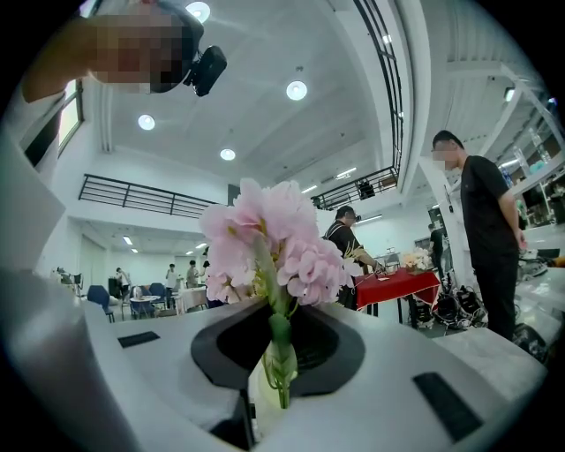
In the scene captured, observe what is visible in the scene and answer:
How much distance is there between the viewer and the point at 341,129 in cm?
459.9

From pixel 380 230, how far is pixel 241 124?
6543 millimetres

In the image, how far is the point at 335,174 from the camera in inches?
286.46

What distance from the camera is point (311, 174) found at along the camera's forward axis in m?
7.327

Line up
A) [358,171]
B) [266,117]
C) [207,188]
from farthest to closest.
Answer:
[358,171] → [207,188] → [266,117]

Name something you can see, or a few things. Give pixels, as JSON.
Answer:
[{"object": "blooms", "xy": [274, 238]}, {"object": "green stems", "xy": [281, 340]}]

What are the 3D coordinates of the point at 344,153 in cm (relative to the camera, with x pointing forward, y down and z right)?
(584.9, -395.4, 315.6)

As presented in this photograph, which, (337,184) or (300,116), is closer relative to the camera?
(300,116)

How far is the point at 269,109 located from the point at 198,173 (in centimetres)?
368.1

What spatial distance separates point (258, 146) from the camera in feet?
16.954

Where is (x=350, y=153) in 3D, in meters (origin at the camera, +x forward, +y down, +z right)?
(5.814, -3.974, 3.442)

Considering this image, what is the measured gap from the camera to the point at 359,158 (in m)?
6.078

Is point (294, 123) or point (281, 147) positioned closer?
point (294, 123)

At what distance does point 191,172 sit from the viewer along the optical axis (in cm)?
444.4

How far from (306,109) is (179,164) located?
5.237m

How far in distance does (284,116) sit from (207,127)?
111.31 inches

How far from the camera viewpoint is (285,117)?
4.084 metres

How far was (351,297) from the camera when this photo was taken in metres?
0.967
